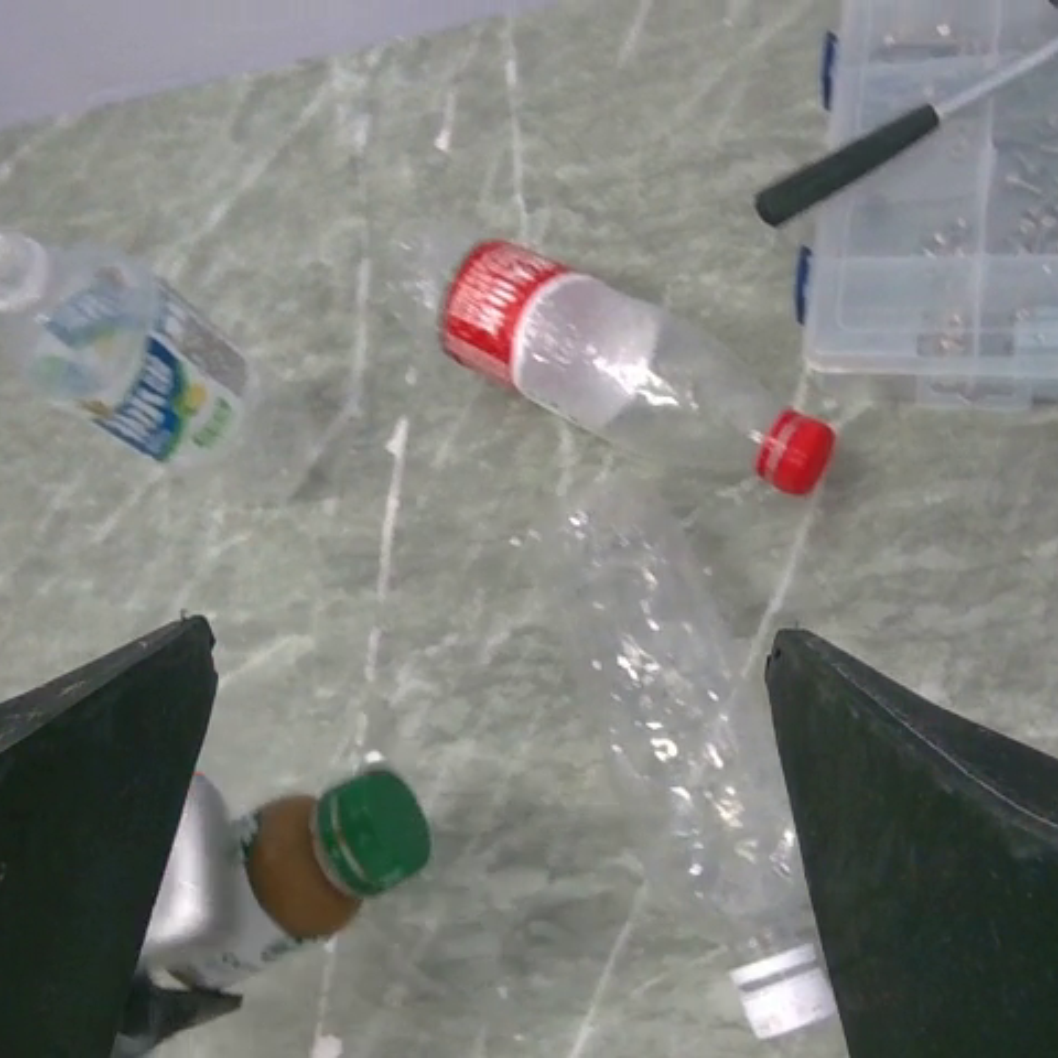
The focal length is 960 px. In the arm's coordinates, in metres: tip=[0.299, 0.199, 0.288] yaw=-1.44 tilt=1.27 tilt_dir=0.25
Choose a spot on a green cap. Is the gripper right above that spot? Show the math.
Green cap: at (371, 816)
Going straight down, the gripper lands at: (762, 806)
Gap right in the image ≈ -0.113 m
Gap up in the image ≈ -0.009 m
Image right, in the arm's axes = (cos(yaw), sin(yaw)) = (cos(-1.44), sin(-1.44)) = (0.130, -0.991)
Image up, in the arm's axes = (-sin(yaw), cos(yaw)) = (0.991, 0.130)
Move = gap right * image right + gap up * image up = -0.113 * (0.130, -0.991) + (-0.009) * (0.991, 0.130) = (-0.024, 0.111) m
New position = tip + move = (0.299, 0.199) + (-0.024, 0.111) = (0.275, 0.310) m
Distance to move = sqrt((-0.024)^2 + 0.111^2) = 0.114 m
Lined up (within 0.02 m)? 0.114 >= 0.02, so no
